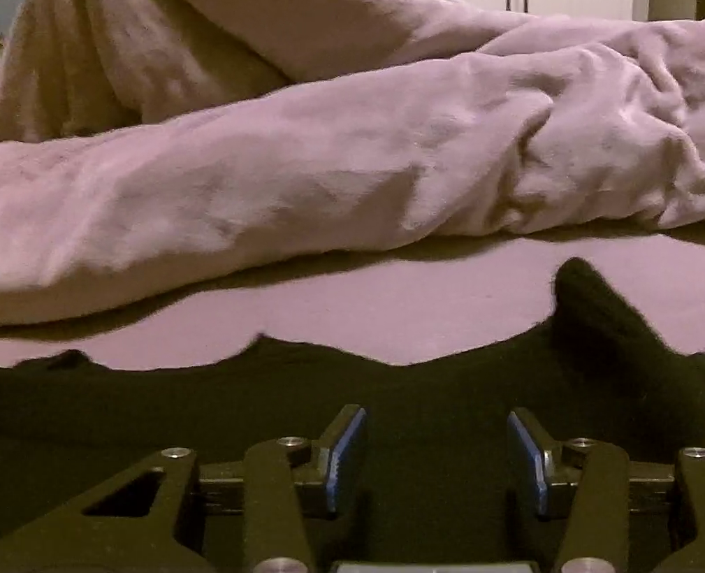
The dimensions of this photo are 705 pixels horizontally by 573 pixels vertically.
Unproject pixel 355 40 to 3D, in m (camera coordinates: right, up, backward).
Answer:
(-0.003, 0.243, -0.478)

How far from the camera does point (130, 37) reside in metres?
0.499

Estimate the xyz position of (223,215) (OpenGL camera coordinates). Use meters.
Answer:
(-0.089, 0.049, -0.352)

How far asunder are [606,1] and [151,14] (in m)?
1.567

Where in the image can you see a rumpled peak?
(589, 307)

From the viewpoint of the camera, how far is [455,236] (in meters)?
0.387

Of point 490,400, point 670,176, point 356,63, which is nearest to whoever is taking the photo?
point 490,400

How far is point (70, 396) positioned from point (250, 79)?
1.275 ft

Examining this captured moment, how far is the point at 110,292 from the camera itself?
0.360 m

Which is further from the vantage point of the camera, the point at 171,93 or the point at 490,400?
the point at 171,93

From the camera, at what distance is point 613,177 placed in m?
0.333

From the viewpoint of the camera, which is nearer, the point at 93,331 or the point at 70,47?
the point at 93,331

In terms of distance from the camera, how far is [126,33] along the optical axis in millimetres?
495

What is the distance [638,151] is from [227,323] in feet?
1.011

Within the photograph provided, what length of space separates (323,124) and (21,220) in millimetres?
257

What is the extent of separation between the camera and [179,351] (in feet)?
1.054

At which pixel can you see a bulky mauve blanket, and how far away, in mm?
(358, 160), 348 mm

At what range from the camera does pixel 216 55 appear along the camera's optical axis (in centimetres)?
51.2

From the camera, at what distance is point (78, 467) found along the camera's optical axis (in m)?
0.228
